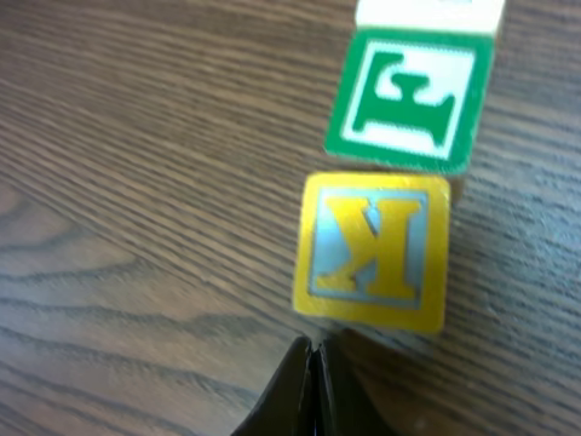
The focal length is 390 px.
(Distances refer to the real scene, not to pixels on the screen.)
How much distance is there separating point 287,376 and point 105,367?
3.50 inches

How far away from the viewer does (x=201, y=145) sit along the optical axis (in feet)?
0.438

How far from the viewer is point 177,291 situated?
0.128 m

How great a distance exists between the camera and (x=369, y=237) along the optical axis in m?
0.078

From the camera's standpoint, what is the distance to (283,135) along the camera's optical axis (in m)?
0.122

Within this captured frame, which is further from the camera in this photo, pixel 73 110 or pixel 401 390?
pixel 73 110

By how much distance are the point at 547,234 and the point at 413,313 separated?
0.149 feet

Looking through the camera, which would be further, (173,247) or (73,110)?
(73,110)

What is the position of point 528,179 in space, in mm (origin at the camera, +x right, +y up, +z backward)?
(60, 10, -95)

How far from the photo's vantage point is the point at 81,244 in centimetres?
14.7

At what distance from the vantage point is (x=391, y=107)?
80 mm

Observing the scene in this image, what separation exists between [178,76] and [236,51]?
2.4cm

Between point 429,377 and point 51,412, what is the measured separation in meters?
0.128

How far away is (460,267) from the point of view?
9.8cm

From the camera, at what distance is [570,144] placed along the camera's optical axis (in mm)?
92

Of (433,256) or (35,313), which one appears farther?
(35,313)

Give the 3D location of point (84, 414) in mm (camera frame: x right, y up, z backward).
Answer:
(-69, -66, -135)
